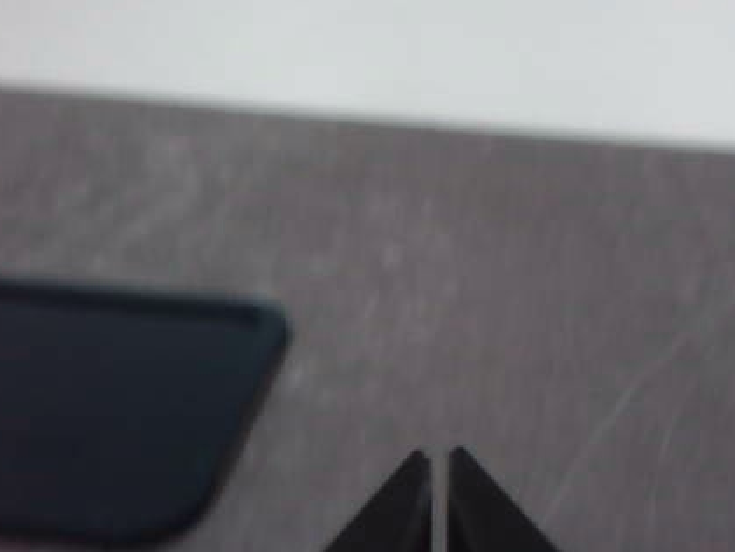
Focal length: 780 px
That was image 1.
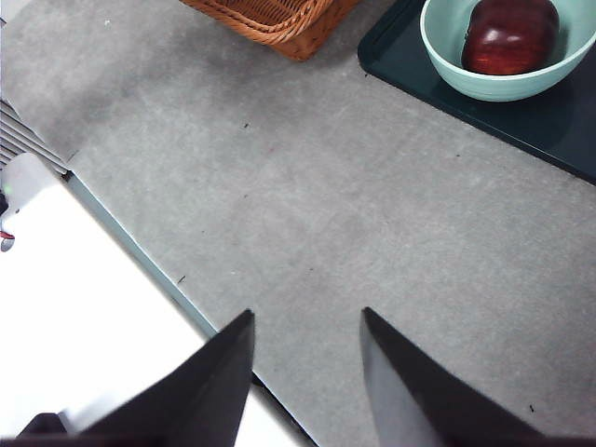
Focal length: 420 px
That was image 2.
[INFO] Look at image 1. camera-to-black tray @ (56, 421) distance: 0.332 m
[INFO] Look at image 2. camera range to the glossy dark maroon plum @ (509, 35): 0.293 m
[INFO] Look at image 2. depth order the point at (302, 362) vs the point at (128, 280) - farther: The point at (128, 280)
